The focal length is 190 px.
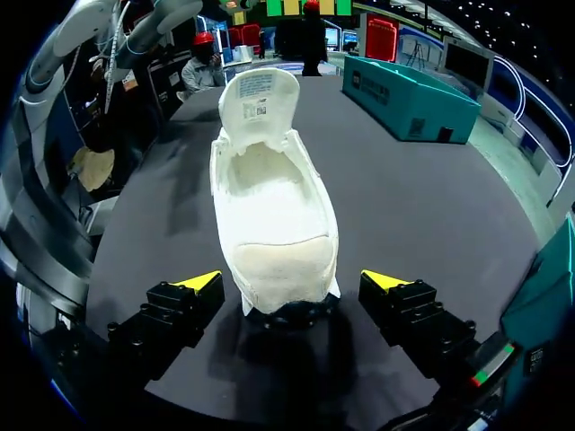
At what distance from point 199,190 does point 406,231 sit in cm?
30.6

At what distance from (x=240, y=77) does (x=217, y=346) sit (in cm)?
24.1

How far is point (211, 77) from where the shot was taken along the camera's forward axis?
145.4 cm

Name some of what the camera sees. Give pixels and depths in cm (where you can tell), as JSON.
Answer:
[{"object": "sneaker", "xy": [269, 224]}, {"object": "tongue", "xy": [258, 95], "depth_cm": 14.5}]

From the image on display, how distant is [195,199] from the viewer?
26.3 centimetres

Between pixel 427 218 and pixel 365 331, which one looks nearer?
pixel 365 331

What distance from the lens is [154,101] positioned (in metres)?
1.291

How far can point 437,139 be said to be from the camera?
0.352 m

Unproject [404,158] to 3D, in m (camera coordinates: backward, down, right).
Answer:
(-0.312, -0.092, 0.218)

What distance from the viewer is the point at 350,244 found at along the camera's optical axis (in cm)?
20.8

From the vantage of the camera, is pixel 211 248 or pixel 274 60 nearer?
pixel 211 248

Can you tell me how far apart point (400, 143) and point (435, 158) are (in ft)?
0.289

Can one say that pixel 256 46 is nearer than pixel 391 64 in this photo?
No

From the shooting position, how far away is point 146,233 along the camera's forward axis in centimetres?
22.5

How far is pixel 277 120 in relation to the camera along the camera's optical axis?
172 millimetres

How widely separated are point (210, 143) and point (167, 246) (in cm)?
24.5

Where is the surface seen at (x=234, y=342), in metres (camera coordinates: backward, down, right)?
(-0.143, 0.131, -0.055)

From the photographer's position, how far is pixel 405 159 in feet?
1.015
